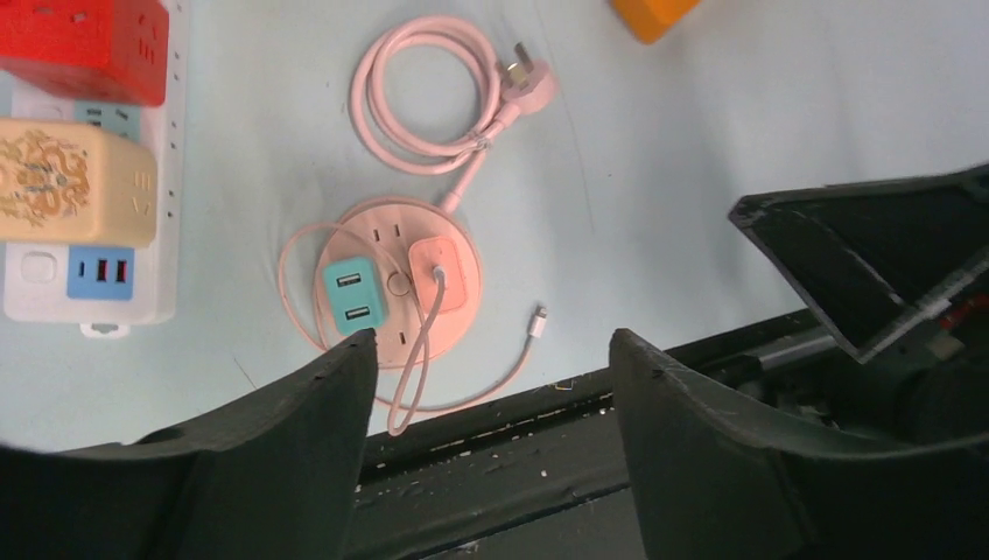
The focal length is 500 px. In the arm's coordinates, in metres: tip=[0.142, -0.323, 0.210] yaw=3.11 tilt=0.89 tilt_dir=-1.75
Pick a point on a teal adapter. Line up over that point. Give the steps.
Teal adapter: pixel (351, 282)
Where the gripper would land: (453, 316)
Error right in the picture ≈ -0.055 m
Error up in the picture ≈ 0.018 m
Picture right, in the arm's axes = (cos(yaw), sin(yaw)) = (cos(3.11), sin(3.11)) = (-1.000, 0.032)
Picture up, in the arm's axes = (-sin(yaw), cos(yaw)) = (-0.032, -1.000)
Move = error right × picture right + error up × picture up = -0.055 × (-1.000, 0.032) + 0.018 × (-0.032, -1.000) = (0.054, -0.020) m
New position = tip + move = (0.142, -0.323) + (0.054, -0.020) = (0.196, -0.343) m
Length of the move = √(0.054² + (-0.020)²) = 0.058 m
Lined up before the move (within 0.02 m)? 0.058 ≥ 0.02, so no
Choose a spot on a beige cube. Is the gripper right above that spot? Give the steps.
Beige cube: pixel (77, 174)
Where the gripper would land: (453, 316)
Error right in the picture ≈ -0.177 m
Error up in the picture ≈ 0.069 m
Picture right, in the arm's axes = (cos(yaw), sin(yaw)) = (cos(3.11), sin(3.11)) = (-1.000, 0.032)
Picture up, in the arm's axes = (-sin(yaw), cos(yaw)) = (-0.032, -1.000)
Move = error right × picture right + error up × picture up = -0.177 × (-1.000, 0.032) + 0.069 × (-0.032, -1.000) = (0.175, -0.075) m
New position = tip + move = (0.142, -0.323) + (0.175, -0.075) = (0.317, -0.398) m
Length of the move = √(0.175² + (-0.075)²) = 0.190 m
Lined up (within 0.02 m)? 0.190 ≥ 0.02, so no
